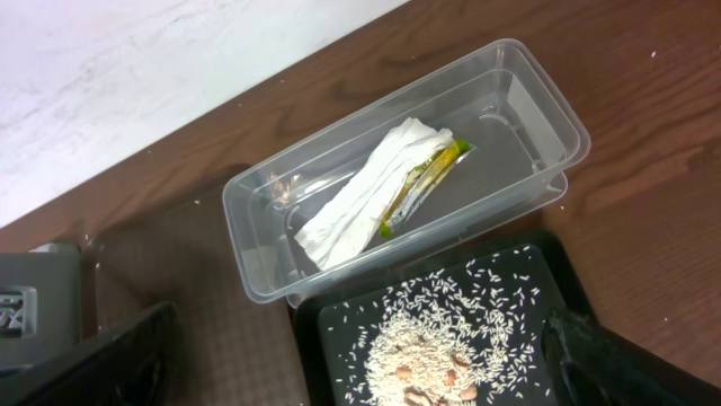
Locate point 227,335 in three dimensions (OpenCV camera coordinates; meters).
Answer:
(-0.156, 0.161, 0.436)

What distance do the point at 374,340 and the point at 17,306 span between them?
44.1cm

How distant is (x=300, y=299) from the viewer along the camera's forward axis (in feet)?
1.363

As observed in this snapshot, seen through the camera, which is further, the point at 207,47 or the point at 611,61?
the point at 207,47

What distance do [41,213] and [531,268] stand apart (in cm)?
73.1

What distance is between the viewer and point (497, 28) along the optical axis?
1.459 ft

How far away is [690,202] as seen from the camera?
337 mm

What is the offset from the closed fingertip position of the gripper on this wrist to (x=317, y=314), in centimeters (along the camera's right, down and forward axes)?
(-4.5, 9.1, 31.5)

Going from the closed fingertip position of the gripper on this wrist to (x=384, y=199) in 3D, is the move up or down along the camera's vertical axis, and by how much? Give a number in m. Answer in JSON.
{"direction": "up", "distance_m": 0.037}

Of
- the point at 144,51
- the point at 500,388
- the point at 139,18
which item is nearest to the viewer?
the point at 500,388

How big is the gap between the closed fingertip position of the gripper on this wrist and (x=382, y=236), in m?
0.302

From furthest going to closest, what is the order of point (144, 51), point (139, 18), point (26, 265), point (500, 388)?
point (26, 265)
point (144, 51)
point (139, 18)
point (500, 388)

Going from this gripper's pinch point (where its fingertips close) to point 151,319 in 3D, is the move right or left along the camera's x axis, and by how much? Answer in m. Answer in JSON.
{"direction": "left", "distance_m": 0.050}

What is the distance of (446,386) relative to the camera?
13.87 inches

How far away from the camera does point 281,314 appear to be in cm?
42.3

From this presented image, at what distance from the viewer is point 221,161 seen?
1.682 feet

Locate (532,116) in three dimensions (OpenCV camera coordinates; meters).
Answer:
(0.166, -0.080, 0.345)

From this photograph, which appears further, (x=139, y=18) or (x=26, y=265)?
(x=26, y=265)

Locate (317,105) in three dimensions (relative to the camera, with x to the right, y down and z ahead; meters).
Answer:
(-0.054, -0.129, 0.491)

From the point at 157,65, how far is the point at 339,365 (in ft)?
1.365

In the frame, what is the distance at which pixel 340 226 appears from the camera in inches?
16.19

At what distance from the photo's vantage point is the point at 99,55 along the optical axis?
41.1 cm

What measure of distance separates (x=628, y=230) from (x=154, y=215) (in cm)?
57.5

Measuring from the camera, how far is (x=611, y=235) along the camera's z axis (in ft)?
1.145

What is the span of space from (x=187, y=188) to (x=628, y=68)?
55.9 centimetres

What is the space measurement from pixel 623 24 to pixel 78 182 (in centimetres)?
78.3
